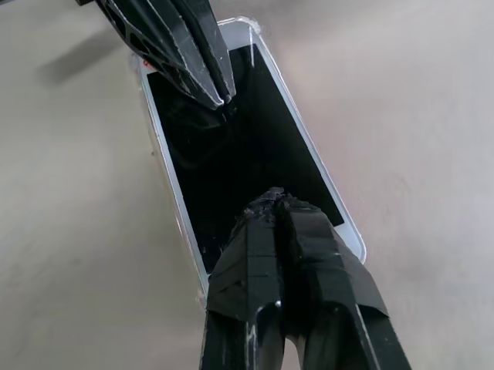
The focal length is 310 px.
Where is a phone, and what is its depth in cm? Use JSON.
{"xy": [235, 169], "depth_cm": 12.4}
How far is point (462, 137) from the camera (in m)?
0.132
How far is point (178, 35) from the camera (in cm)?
10.4
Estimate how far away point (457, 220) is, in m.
0.120
